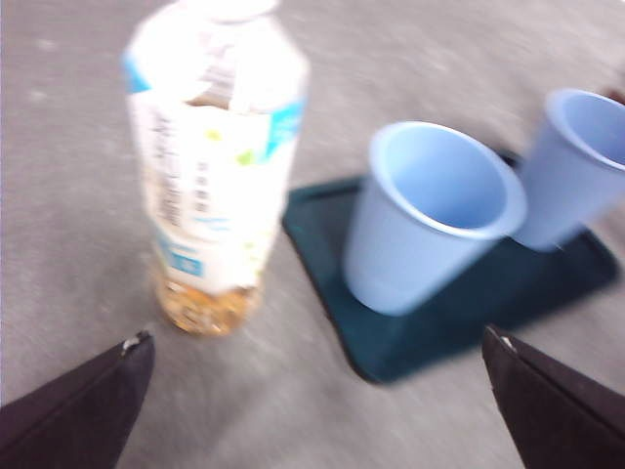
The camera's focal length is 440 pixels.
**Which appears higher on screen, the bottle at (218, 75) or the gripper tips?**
The bottle at (218, 75)

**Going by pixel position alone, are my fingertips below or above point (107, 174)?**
Below

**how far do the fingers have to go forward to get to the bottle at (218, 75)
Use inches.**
2.1 in

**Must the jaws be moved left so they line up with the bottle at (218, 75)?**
Yep

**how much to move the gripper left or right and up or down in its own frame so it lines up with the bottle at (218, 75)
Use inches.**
1.4 in to the left, 2.7 in up

